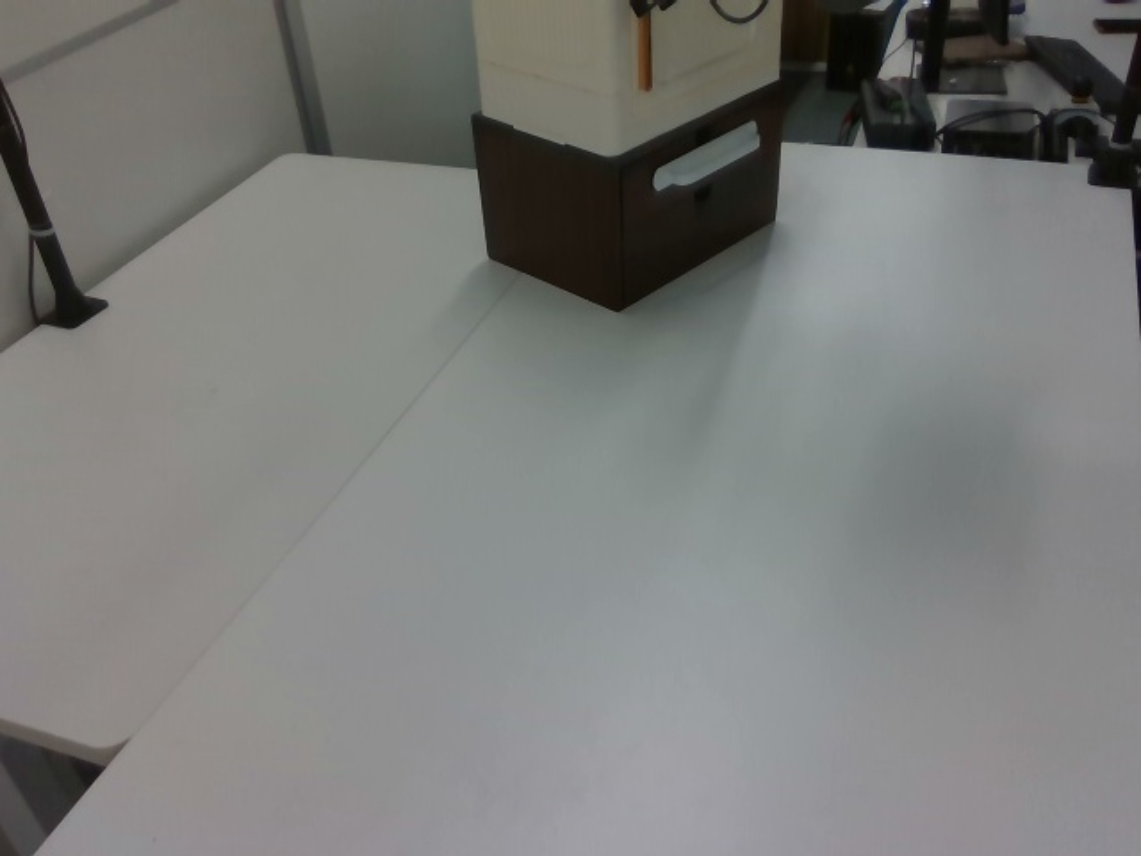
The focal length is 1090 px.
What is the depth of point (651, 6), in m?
1.182
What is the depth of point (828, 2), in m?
0.974
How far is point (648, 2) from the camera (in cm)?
117.5
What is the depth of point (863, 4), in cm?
95.8
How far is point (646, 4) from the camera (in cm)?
117.7
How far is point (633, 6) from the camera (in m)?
1.189
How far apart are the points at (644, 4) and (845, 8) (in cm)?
28.0
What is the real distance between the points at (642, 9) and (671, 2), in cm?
5.5
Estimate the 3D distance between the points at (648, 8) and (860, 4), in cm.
29.6
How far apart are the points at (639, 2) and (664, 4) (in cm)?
5.9
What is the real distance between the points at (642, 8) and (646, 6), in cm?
0.5
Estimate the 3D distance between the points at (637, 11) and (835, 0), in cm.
28.7
